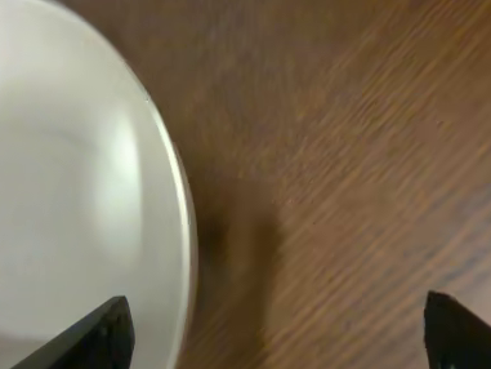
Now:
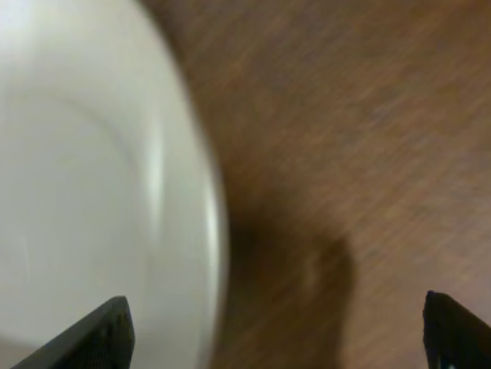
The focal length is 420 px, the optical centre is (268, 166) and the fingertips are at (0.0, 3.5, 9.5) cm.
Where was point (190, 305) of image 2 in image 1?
[165, 296]
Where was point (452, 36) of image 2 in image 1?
[363, 68]
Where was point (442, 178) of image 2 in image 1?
[360, 177]
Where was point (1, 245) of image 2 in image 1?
out of view
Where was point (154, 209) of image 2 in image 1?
[132, 207]
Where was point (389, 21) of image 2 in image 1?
[315, 57]
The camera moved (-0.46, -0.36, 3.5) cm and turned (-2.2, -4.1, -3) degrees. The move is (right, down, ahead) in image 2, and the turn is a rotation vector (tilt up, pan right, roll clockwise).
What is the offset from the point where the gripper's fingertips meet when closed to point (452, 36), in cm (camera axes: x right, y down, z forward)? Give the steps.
Same point in image 1: (363, 68)
Lens distortion: small
Without the rotation = (363, 68) rotated by (2.2, 4.1, 3) degrees = (402, 55)
Parallax in x = 402 - 452 = -50 px
Pixels from centre = 402 - 268 = 134 px
Depth = (focal length * move right - pixels from centre * move ahead) / parallax = (420 * (-0.46) - 134 * 3.5) / (-50) = (-193.2 - 469) / (-50) = -662.2 / (-50) = 13.2 cm
Right of the camera = (x - centre x) * depth / focal length = (452 - 268) * 13.2 / 420 = 5.8 cm
Down from the camera = (y - centre y) * depth / focal length = (36 - 166) * 13.2 / 420 = -4.1 cm
Offset = (right, down, depth) - fingertips = (5.8, -4.1, 13.2) - (0.0, 3.5, 9.5) = (5.8, -7.6, 3.7) cm
Would the fingertips close on that exact spot? no
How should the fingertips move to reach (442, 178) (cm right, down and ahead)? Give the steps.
Same point in image 1: (360, 177)
Lens distortion: small
Without the rotation = (360, 177) rotated by (2.2, 4.1, 3) degrees = (392, 167)
Parallax in x = 392 - 442 = -50 px
Pixels from centre = 392 - 268 = 124 px
Depth = (focal length * move right - pixels from centre * move ahead) / parallax = (420 * (-0.46) - 124 * 3.5) / (-50) = (-193.2 - 434) / (-50) = -627.2 / (-50) = 12.5 cm
Right of the camera = (x - centre x) * depth / focal length = (442 - 268) * 12.5 / 420 = 5.2 cm
Down from the camera = (y - centre y) * depth / focal length = (178 - 166) * 12.5 / 420 = 0.4 cm
Offset = (right, down, depth) - fingertips = (5.2, 0.4, 12.5) - (0.0, 3.5, 9.5) = (5.2, -3.1, 3.0) cm
Would the fingertips close on that exact spot? no
